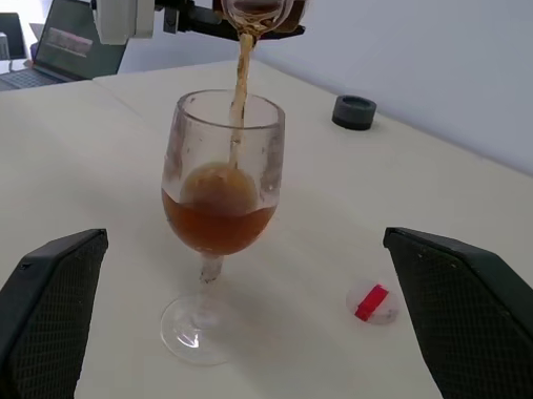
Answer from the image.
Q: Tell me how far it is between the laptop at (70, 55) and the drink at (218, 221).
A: roughly 108.4 centimeters
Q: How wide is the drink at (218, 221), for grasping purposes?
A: That'd be about 5.5 centimeters.
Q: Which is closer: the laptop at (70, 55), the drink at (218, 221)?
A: The drink is closest.
